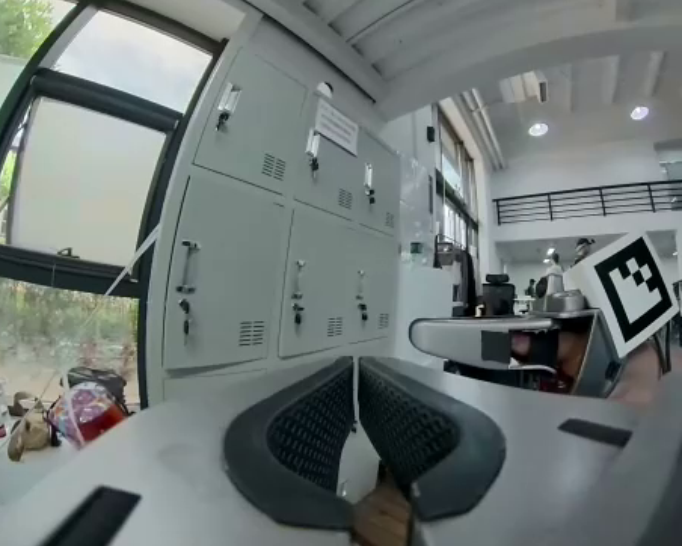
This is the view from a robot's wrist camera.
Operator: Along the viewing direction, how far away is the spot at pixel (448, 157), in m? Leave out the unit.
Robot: 4.108
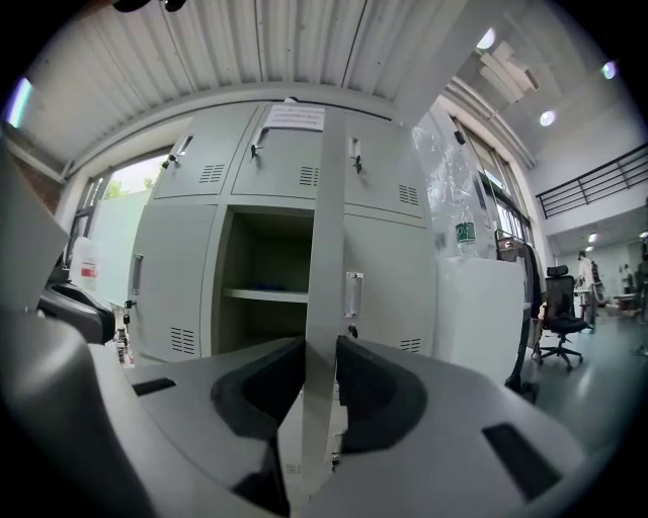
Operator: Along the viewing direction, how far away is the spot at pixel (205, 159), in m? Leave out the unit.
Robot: 0.340
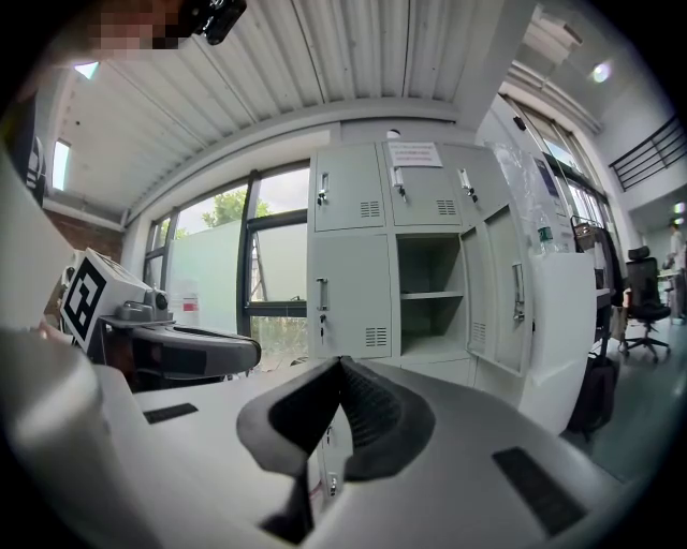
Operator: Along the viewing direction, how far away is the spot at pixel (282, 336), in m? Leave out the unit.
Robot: 1.392
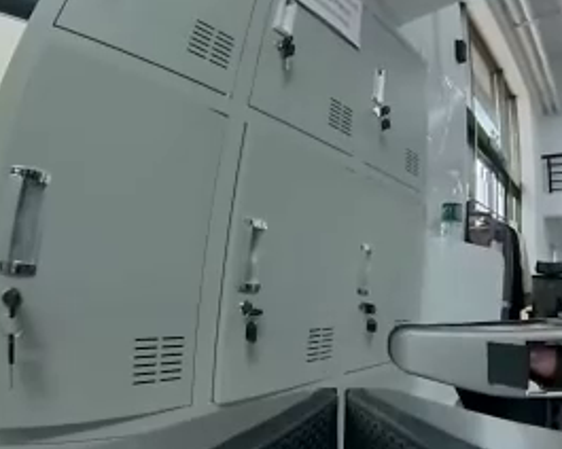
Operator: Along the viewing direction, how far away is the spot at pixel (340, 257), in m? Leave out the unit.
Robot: 0.598
